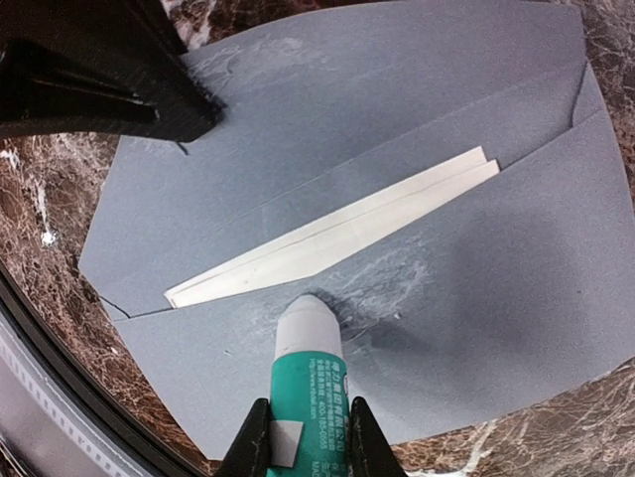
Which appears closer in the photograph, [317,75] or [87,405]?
[317,75]

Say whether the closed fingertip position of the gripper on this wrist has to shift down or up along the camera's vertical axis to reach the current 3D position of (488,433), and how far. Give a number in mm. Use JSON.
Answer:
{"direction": "down", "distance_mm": 29}

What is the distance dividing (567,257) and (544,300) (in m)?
0.016

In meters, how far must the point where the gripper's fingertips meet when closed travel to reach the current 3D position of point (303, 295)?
0.038

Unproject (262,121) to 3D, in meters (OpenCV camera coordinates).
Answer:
(-0.014, -0.036, 0.099)

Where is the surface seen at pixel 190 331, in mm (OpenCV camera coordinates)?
(-50, 39, 134)

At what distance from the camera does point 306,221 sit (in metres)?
0.107

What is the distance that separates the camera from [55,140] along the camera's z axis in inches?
5.18

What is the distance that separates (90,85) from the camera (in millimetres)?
75

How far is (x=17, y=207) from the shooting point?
0.155m

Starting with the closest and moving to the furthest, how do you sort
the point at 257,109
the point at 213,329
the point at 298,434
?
the point at 298,434
the point at 257,109
the point at 213,329

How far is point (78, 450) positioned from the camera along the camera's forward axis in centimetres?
21.8

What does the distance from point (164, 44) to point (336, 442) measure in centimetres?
10.3

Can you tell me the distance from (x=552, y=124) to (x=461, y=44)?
1.40 inches

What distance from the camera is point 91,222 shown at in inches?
5.36

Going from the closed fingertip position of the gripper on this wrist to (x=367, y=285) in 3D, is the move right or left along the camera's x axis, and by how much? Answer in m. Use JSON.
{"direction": "right", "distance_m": 0.019}

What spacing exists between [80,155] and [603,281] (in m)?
0.216

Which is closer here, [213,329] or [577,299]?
[577,299]

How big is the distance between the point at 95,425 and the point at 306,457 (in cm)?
21.3

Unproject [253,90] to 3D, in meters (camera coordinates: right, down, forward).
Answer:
(-0.016, -0.044, 0.094)

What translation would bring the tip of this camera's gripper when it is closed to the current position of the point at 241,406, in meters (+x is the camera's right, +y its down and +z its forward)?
(-0.030, 0.023, 0.045)

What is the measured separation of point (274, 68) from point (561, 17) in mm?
92

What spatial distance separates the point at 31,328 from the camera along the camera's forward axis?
18.4cm

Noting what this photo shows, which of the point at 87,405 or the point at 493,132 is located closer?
the point at 493,132

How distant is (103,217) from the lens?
0.433ft

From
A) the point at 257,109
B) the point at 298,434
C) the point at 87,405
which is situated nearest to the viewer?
the point at 298,434

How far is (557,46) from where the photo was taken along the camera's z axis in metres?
0.071
